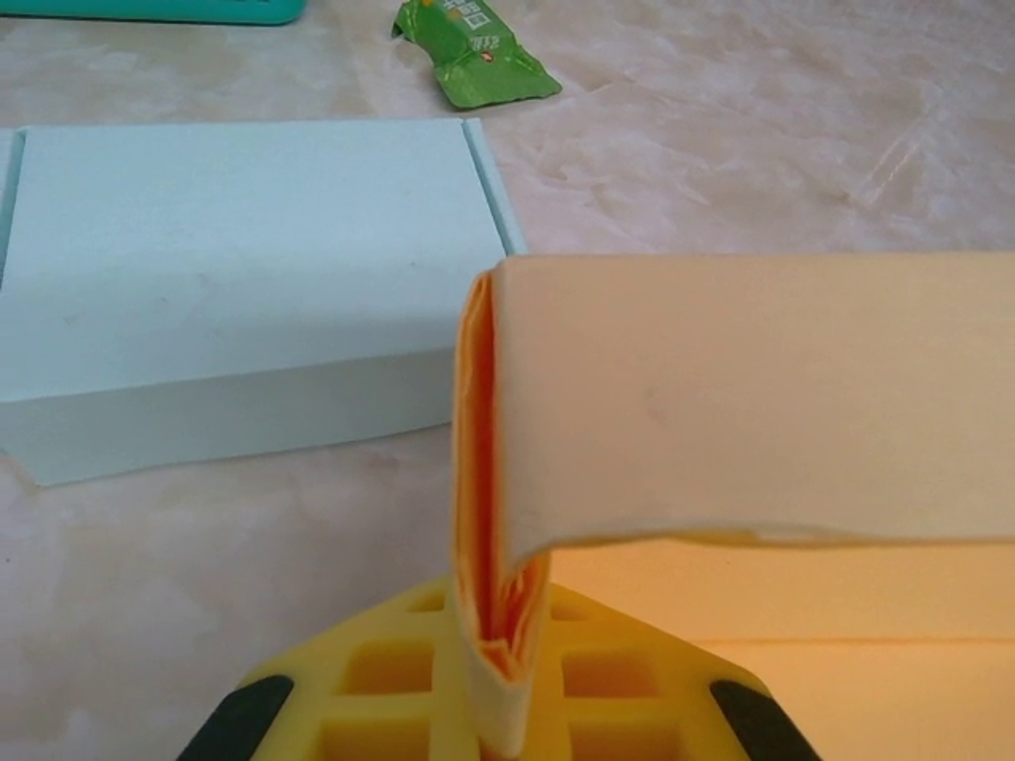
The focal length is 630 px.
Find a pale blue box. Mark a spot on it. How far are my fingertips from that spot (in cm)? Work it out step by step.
Where the fingertips would meet: pixel (502, 613), depth ~ 9.4 cm
Pale blue box: pixel (237, 270), depth ~ 17.7 cm
Ahead = object depth - fingertip depth = 17.7 - 9.4 = 8.3 cm
Right of the fingertips ~ -7.5 cm
Down from the fingertips ~ -6.7 cm
Distance = sqrt(ahead**2 + right**2 + down**2) = sqrt(8.3**2 + (-7.5)**2 + (-6.7)**2) = 13.0 cm
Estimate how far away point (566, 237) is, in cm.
26.7
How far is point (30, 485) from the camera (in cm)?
17.6
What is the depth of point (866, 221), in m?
0.312
